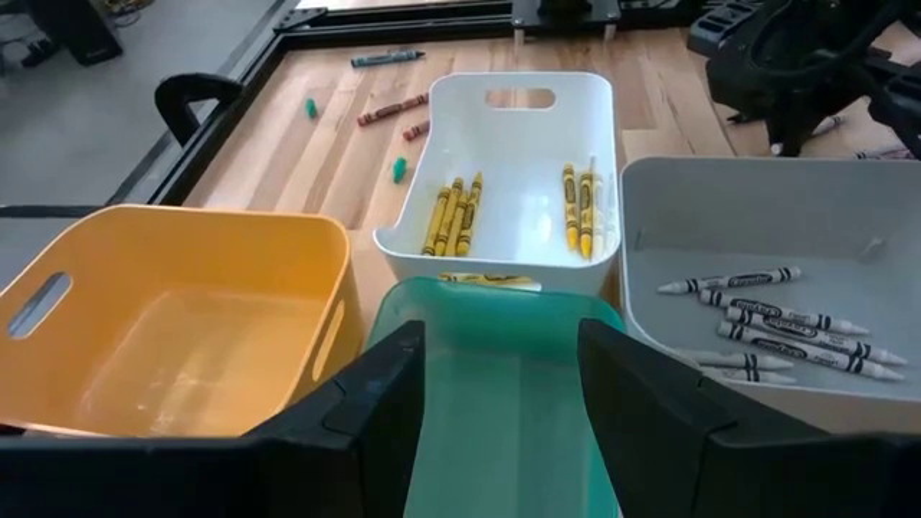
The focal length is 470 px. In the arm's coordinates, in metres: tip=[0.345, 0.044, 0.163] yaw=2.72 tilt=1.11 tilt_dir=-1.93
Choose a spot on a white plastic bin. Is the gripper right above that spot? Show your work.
White plastic bin: at (497, 144)
Where the gripper would land: below the picture
Gap right in the picture ~ 0.003 m
Gap up in the picture ~ 0.291 m
Picture right, in the arm's axes = (cos(yaw), sin(yaw)) = (cos(2.72), sin(2.72)) = (-0.912, 0.409)
Picture up, in the arm's axes = (-sin(yaw), cos(yaw)) = (-0.409, -0.912)
Move = gap right * picture right + gap up * picture up = 0.003 * (-0.912, 0.409) + 0.291 * (-0.409, -0.912) = (-0.122, -0.264) m
Target = tip + move = (0.345, 0.044) + (-0.122, -0.264) = (0.223, -0.220) m
Distance to move = sqrt((-0.122)**2 + (-0.264)**2) = 0.291 m
Lined up (within 0.02 m)? 0.291 >= 0.02, so no
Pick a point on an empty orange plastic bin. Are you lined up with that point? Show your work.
Empty orange plastic bin: at (174, 331)
Where the gripper would land: below the picture
Gap right in the picture ~ -0.240 m
Gap up in the picture ~ 0.132 m
Picture right, in the arm's axes = (cos(yaw), sin(yaw)) = (cos(2.72), sin(2.72)) = (-0.912, 0.409)
Picture up, in the arm's axes = (-sin(yaw), cos(yaw)) = (-0.409, -0.912)
Move = gap right * picture right + gap up * picture up = -0.240 * (-0.912, 0.409) + 0.132 * (-0.409, -0.912) = (0.165, -0.219) m
Target = tip + move = (0.345, 0.044) + (0.165, -0.219) = (0.510, -0.175) m
Distance to move = sqrt(0.165**2 + (-0.219)**2) = 0.274 m
Lined up (within 0.02 m)? 0.274 >= 0.02, so no
